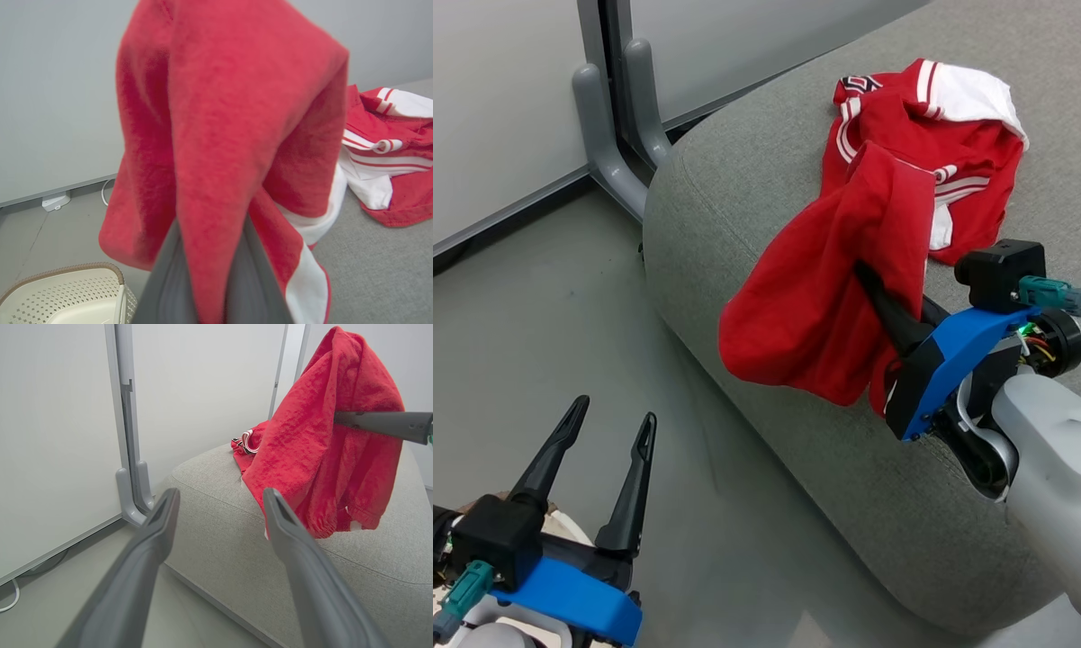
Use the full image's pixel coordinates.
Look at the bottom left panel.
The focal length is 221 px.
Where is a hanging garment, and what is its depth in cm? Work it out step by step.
Pixel: (327, 441)
Opposite edges: (283, 399), (391, 492)
Span in pixels = sqrt((391 - 283)^2 + (492 - 399)^2) = 143 px
True span ≈ 13.2 cm
Depth = focal length * true span / span in pixels = 221 * 13.2 / 143 = 20.4 cm
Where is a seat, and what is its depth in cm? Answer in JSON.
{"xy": [391, 558], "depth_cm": 30.2}
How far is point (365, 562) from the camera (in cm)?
30.3
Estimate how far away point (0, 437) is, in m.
0.427
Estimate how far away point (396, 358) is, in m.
1.027
